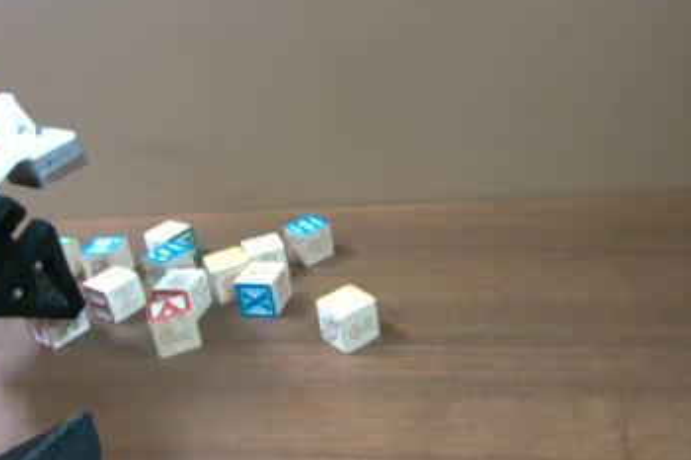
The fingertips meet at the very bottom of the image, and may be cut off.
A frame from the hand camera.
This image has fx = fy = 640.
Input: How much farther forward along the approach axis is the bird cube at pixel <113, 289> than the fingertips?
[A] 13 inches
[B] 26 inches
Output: A
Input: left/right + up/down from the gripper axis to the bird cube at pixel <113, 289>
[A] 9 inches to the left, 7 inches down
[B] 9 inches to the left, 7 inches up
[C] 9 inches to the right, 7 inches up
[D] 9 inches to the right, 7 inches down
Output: A
